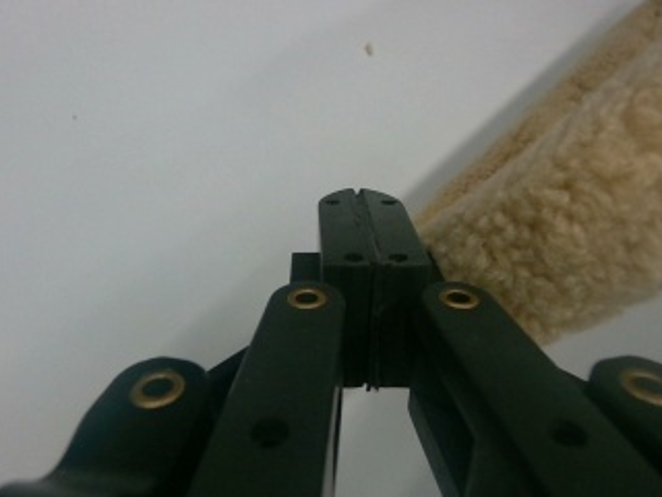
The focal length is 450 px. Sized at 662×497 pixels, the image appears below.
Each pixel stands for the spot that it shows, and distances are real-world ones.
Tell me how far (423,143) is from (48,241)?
0.16 metres

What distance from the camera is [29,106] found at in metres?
0.19

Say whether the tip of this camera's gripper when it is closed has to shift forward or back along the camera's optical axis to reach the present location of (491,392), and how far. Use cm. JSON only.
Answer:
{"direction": "back", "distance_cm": 4.9}

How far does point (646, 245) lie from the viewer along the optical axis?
102 millimetres

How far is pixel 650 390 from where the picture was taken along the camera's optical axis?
0.06m

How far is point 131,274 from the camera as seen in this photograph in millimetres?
158

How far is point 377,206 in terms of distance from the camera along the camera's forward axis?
4.75 inches

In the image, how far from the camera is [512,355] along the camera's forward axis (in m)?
0.07

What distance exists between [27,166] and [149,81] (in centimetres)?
6.7

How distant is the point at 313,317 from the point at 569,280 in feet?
0.22

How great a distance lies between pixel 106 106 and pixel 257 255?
0.10 m

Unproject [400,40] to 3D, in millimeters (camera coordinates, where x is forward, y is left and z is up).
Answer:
(254, -39, 118)

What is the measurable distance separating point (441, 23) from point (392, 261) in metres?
0.23

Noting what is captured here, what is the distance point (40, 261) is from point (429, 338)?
0.470 feet

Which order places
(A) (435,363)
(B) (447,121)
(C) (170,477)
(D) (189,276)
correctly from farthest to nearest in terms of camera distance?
1. (B) (447,121)
2. (D) (189,276)
3. (A) (435,363)
4. (C) (170,477)

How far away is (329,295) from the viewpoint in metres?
0.08

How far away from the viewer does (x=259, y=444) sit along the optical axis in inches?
2.05

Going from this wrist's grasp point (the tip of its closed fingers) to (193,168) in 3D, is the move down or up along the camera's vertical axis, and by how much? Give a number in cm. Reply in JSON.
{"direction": "up", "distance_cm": 2.9}

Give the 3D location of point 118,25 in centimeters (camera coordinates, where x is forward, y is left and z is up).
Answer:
(22.6, 10.8, 11.3)

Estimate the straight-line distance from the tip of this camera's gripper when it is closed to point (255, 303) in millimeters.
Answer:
65

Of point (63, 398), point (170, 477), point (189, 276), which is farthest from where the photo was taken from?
point (189, 276)

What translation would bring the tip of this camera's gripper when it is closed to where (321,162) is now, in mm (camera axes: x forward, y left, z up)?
(91, 8, 33)

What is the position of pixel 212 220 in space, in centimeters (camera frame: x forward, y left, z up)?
(17.4, 4.6, 1.1)

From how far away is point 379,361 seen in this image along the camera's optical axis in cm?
9.2

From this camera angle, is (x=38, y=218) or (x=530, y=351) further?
(x=38, y=218)
